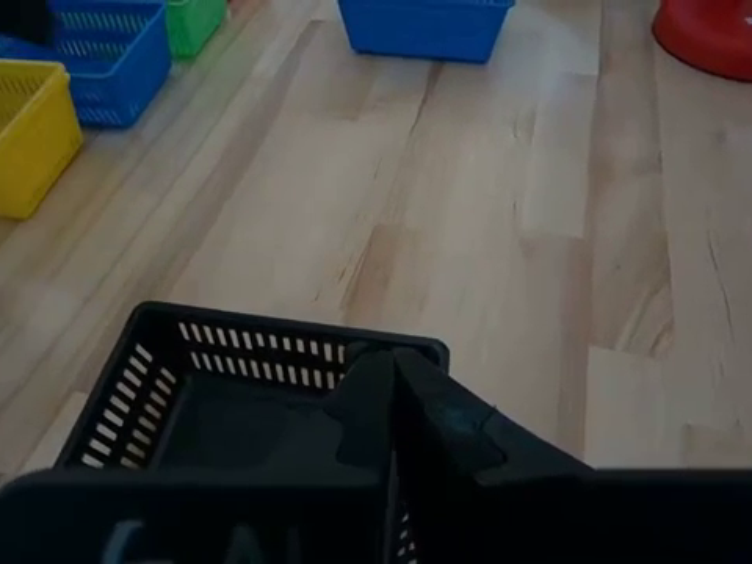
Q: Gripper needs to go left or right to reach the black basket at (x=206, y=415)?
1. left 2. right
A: 1.
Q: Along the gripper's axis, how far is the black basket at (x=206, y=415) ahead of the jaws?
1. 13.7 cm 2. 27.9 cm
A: 1.
